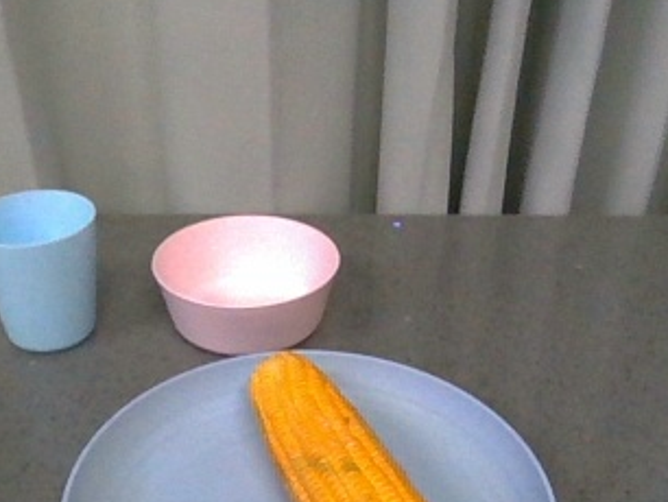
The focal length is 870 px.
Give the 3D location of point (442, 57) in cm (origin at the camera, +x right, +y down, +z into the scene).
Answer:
(7.7, -13.8, 65.3)

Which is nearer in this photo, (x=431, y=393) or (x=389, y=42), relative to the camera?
(x=431, y=393)

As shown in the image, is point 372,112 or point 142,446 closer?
point 142,446

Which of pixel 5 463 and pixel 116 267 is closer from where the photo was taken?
pixel 5 463

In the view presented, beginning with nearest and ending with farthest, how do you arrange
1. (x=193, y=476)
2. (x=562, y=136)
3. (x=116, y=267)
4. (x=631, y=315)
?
(x=193, y=476)
(x=631, y=315)
(x=116, y=267)
(x=562, y=136)

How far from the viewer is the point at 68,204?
555mm

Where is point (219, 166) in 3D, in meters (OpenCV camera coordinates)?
(-0.092, -0.066, 0.701)

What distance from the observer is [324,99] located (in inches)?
27.29

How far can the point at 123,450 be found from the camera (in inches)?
16.62

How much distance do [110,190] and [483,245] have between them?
31.3 centimetres

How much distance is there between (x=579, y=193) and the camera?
75.0cm

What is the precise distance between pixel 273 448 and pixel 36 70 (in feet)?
1.315

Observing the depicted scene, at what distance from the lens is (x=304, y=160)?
2.334ft

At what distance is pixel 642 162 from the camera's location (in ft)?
2.391

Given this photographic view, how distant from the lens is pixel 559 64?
67.0 centimetres

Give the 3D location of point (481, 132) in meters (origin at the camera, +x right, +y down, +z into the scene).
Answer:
(0.113, -0.091, 0.699)

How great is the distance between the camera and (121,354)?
540 millimetres

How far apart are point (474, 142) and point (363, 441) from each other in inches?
14.54

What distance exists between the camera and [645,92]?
2.290 ft

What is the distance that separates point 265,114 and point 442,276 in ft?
0.595

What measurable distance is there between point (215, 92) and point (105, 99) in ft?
0.316

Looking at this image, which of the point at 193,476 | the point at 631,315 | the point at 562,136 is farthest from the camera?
the point at 562,136

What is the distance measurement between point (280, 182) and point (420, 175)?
11.1 centimetres
